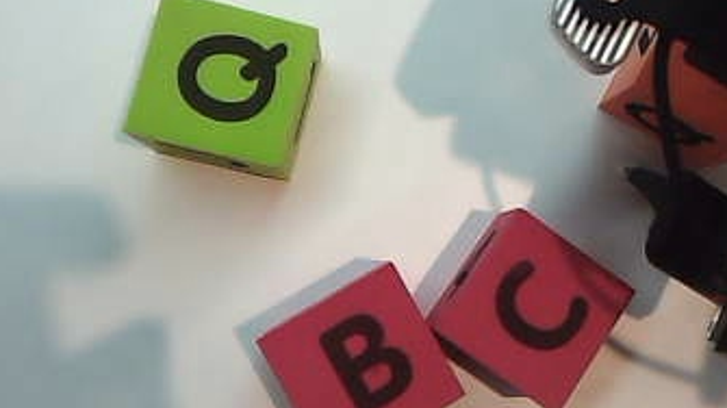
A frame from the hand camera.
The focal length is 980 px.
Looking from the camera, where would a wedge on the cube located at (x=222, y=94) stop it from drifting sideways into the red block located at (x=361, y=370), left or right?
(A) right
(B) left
(A) right
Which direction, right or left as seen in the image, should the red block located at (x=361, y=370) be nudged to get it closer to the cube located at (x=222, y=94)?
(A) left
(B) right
(A) left
